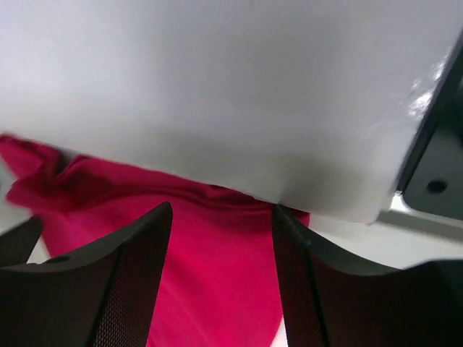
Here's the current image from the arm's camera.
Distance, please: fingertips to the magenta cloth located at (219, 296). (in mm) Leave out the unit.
74
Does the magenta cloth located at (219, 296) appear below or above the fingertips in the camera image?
below
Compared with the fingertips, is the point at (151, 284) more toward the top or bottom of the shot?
bottom
